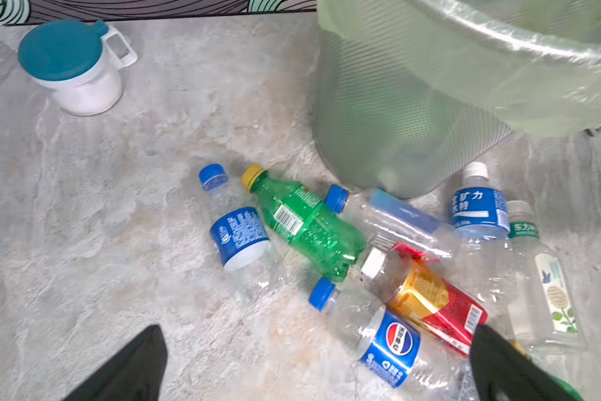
> Reading the photo as a north-up map, which of the green bottle at (298, 215) or the blue cap at (320, 295) would you reach first when walking in from its southern edge?
(1) the blue cap
(2) the green bottle
(1)
> In a NumPy image array indexed as img[row, col] with row 0 at the top, is the row index of the green bottle at (298, 215) smaller than that of the blue cap at (320, 295)?
(1) no
(2) yes
(2)
